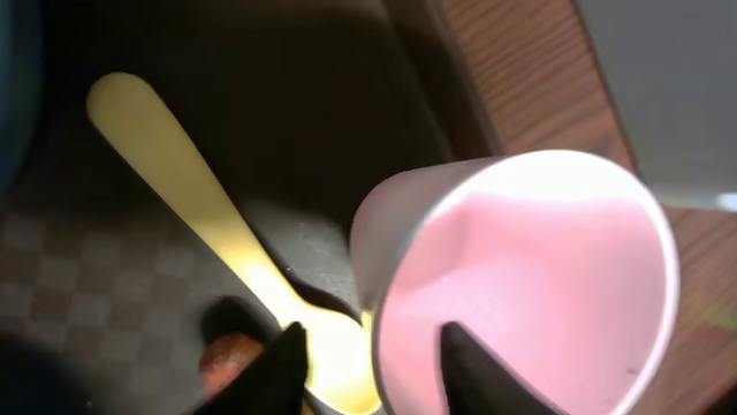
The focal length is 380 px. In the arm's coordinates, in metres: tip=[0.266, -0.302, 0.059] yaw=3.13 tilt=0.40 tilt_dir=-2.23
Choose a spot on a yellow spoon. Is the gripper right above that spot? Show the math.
Yellow spoon: at (131, 117)
Going straight down, the gripper lands at: (332, 268)
Offset right in the picture ≈ -0.070 m
Offset up in the picture ≈ 0.059 m
Picture right, in the arm's axes = (cos(yaw), sin(yaw)) = (cos(3.13), sin(3.13)) = (-1.000, 0.012)
Picture up, in the arm's axes = (-sin(yaw), cos(yaw)) = (-0.012, -1.000)
Move = offset right · picture right + offset up · picture up = -0.070 · (-1.000, 0.012) + 0.059 · (-0.012, -1.000) = (0.069, -0.060) m
Target = tip + move = (0.266, -0.302) + (0.069, -0.060) = (0.335, -0.362) m
Length of the move = √(0.069² + (-0.060)²) = 0.091 m
Lined up (within 0.02 m)? 0.091 ≥ 0.02, so no
